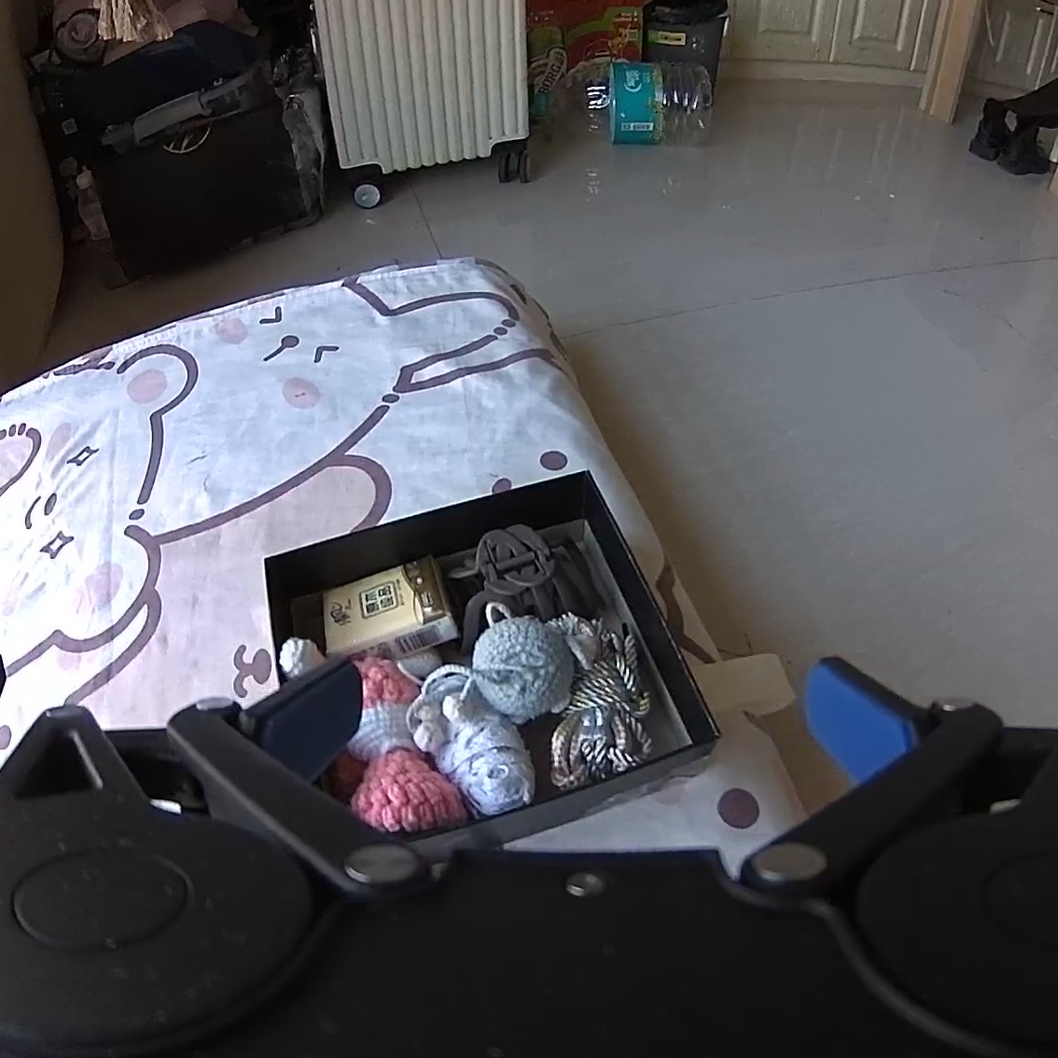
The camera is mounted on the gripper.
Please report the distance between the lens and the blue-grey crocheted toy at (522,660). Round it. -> 13 in.
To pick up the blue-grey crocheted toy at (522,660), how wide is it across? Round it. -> Around 2 in across.
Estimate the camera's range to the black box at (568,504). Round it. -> It's about 17 in away.
